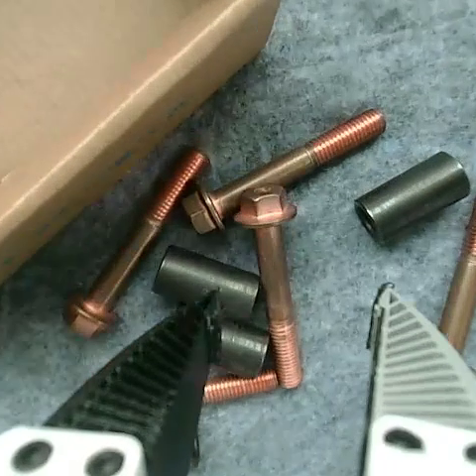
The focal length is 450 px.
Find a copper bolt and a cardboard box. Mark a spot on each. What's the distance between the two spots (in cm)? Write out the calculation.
Copper bolt: at (207, 208), depth ≈ 15.6 cm
Cardboard box: at (49, 94), depth ≈ 16.2 cm
Gap across the image ≈ 7.1 cm
Depth gap = 16.2 − 15.6 = 0.6 cm
Straight-line distance = √(gap across the image² + depth gap²) = √(7.1² + 0.6²) = 7.1 cm
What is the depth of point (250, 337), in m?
0.157
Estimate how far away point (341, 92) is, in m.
0.163
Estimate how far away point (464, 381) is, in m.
0.089
